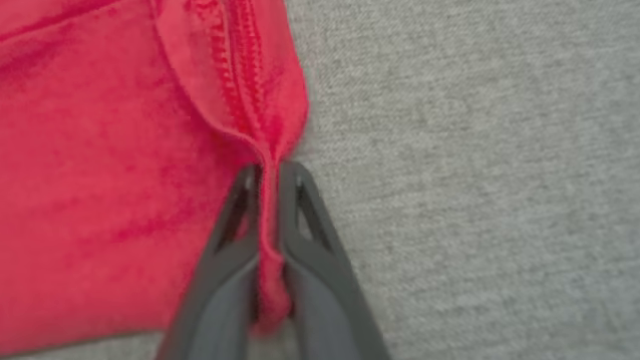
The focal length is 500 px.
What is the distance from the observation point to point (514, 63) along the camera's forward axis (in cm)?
12.3

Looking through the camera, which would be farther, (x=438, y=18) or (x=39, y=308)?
(x=438, y=18)

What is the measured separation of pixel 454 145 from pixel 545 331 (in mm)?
40

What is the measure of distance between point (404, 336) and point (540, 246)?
0.03 m

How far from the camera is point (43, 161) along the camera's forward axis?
10.8cm

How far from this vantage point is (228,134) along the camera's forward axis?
0.345 feet

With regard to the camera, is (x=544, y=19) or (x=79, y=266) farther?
(x=544, y=19)

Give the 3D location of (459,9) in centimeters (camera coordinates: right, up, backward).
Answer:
(3.7, 4.5, -13.2)

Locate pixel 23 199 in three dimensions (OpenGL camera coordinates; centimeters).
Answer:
(-6.7, -0.5, -10.5)

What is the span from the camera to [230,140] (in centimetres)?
10.7

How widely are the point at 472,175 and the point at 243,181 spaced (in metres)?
0.05

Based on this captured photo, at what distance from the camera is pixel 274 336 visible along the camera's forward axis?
0.312ft

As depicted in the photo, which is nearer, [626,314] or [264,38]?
[626,314]

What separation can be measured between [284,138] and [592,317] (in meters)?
0.07

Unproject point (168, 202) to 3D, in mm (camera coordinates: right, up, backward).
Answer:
(-33, -5, -104)

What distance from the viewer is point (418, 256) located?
0.10m

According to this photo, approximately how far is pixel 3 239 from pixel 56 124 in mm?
29

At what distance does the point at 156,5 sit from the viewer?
111 millimetres

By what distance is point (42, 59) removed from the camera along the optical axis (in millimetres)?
115

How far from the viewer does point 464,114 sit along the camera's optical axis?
116mm

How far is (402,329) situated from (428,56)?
0.216ft
